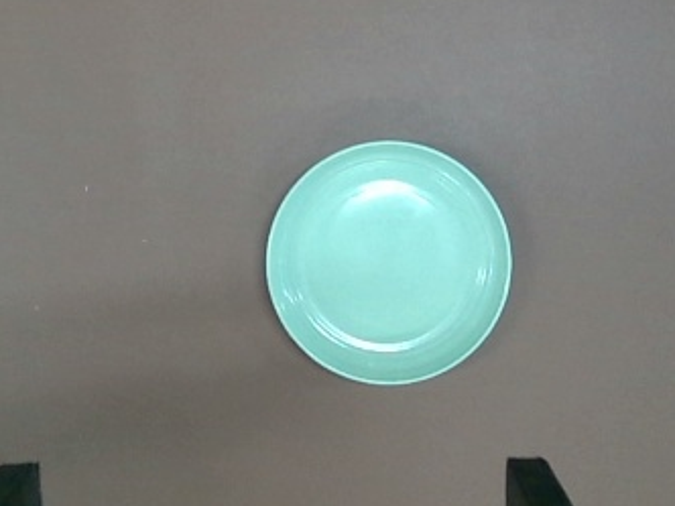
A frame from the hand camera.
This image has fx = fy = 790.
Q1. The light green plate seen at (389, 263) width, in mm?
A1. 201 mm.

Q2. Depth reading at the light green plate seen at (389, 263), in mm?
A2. 655 mm.

